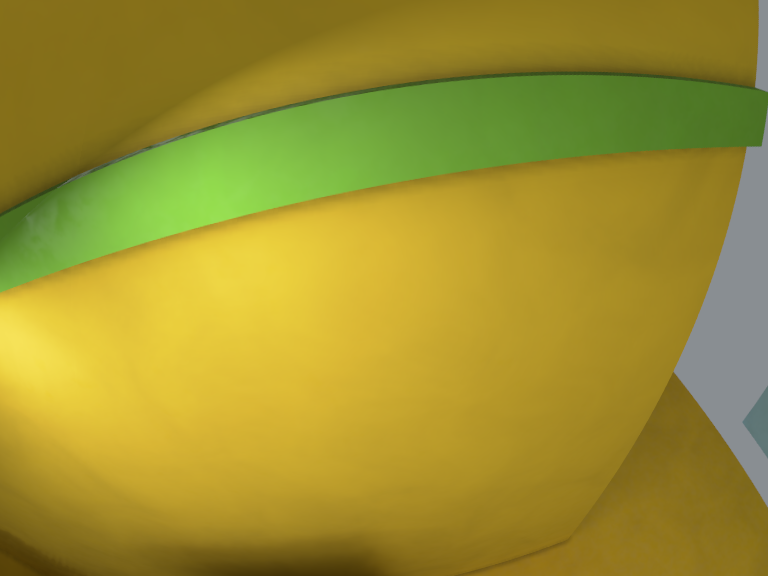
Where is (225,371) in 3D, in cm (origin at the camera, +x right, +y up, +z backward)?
(-29.4, -15.5, -69.0)

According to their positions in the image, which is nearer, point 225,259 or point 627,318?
point 225,259

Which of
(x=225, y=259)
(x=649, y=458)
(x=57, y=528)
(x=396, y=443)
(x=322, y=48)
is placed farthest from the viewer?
(x=649, y=458)

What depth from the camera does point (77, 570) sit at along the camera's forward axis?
1504 millimetres

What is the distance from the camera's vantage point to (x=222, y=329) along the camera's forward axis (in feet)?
2.084

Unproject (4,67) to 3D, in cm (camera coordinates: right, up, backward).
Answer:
(-54.0, 31.4, -31.8)

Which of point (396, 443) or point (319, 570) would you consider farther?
point (319, 570)

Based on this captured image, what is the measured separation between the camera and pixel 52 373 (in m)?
0.633

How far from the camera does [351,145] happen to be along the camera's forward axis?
0.461m

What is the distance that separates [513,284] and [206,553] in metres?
1.540

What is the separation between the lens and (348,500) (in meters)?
1.050

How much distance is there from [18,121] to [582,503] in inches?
87.27

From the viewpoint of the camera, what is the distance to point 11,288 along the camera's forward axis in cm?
51.0

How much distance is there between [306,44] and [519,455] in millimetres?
1123

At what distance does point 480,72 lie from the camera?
0.463 metres

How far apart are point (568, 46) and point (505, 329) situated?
508 mm

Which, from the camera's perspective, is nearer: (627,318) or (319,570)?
(627,318)

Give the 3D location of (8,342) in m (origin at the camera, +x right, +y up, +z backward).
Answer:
(-0.790, -0.115, -0.570)

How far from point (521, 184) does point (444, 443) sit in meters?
0.659

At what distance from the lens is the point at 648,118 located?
48.2cm

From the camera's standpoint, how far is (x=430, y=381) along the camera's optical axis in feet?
2.578

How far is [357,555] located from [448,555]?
481mm

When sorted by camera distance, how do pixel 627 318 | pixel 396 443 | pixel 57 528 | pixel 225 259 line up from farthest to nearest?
pixel 57 528 > pixel 396 443 > pixel 627 318 > pixel 225 259
